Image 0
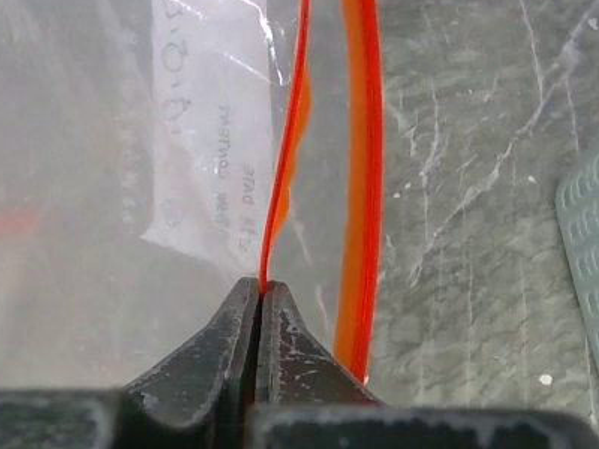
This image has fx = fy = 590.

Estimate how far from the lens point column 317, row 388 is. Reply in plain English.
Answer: Maybe 84 mm.
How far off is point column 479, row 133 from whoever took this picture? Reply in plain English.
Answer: I'd estimate 405 mm.
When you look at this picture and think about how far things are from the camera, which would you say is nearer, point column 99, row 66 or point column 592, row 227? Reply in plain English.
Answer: Point column 592, row 227 is closer.
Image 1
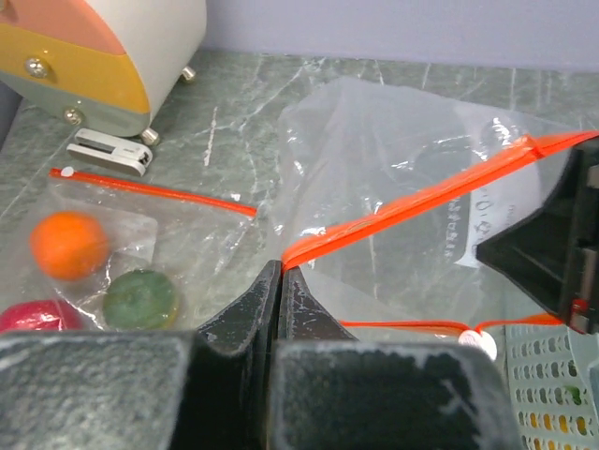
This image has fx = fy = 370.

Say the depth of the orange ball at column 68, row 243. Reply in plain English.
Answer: Approximately 386 mm.
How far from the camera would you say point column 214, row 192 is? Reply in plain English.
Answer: The depth is 494 mm.
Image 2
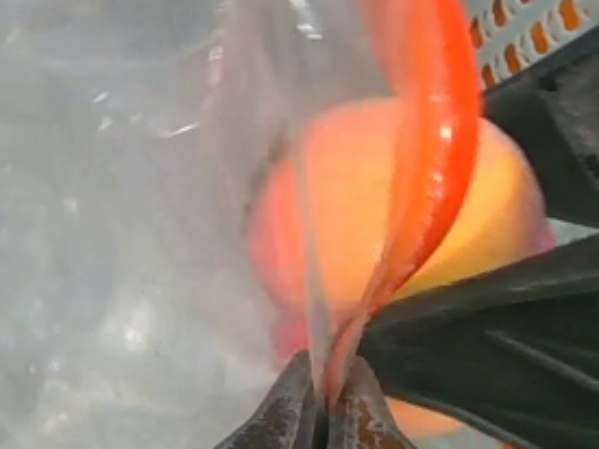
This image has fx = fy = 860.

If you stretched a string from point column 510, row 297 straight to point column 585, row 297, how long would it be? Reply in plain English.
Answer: roughly 14 mm
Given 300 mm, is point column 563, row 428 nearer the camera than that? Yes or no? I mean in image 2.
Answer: yes
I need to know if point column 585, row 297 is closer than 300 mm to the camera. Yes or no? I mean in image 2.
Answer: yes
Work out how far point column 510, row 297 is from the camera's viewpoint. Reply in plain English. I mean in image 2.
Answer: Maybe 157 mm.
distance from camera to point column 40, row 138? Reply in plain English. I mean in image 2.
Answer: 365 mm or so.
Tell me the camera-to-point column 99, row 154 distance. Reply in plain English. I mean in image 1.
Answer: Its depth is about 478 mm.
